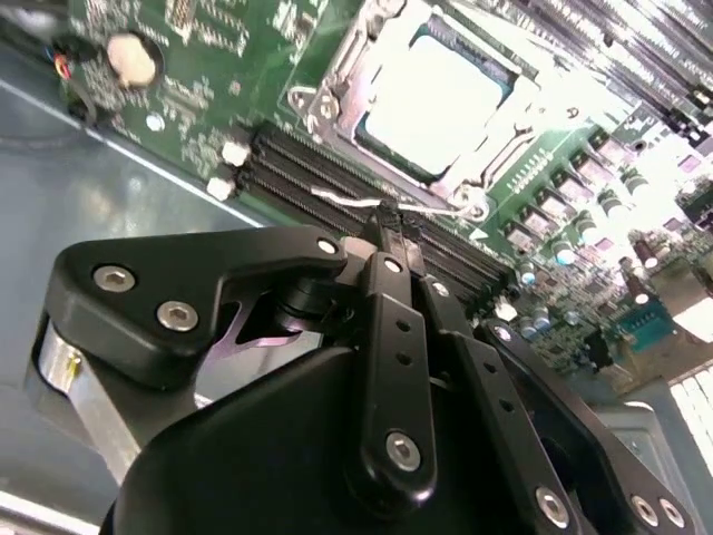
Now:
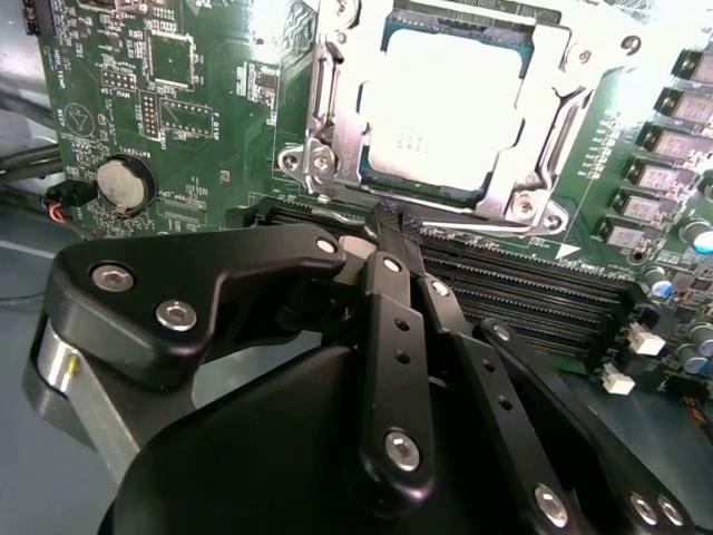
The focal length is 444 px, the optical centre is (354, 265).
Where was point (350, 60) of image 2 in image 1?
[380, 42]
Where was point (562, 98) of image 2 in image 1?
[516, 131]
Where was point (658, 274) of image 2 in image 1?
[529, 268]
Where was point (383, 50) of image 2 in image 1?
[409, 46]
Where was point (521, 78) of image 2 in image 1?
[497, 107]
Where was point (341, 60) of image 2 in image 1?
[373, 39]
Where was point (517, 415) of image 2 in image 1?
on the gripper
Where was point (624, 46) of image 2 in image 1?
[568, 111]
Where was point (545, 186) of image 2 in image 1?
[482, 187]
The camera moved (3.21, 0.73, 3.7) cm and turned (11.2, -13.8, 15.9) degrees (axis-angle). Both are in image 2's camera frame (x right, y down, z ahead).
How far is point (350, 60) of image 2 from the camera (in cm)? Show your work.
Match in image 1: (380, 42)
Lens distortion: small
Without the rotation = (380, 42) rotated by (-11.2, 13.8, -15.9) degrees = (435, 124)
Shift in x = 435 − 350 = 85 px
Pixels from centre = 435 − 354 = 81 px
Depth = (focal length × move right − pixels from centre × move ahead) ÷ shift = (444 × 3.21 − 81 × 3.7) ÷ 85 = (1425.24 − 299.7) ÷ 85 = 1125.54 ÷ 85 = 13.2 cm
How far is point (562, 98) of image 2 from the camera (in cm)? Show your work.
Match in image 1: (516, 131)
Lens distortion: small
Without the rotation = (516, 131) rotated by (-11.2, 13.8, -15.9) degrees = (602, 155)
Shift in y = 155 − 98 = 57 px
Pixels from centre = 155 − 265 = -110 px
Depth = (focal length × move down − pixels from centre × move ahead) ÷ shift = (444 × 0.73 − (-110) × 3.7) ÷ 57 = (324.12 − (-407)) ÷ 57 = 731.12 ÷ 57 = 12.8 cm
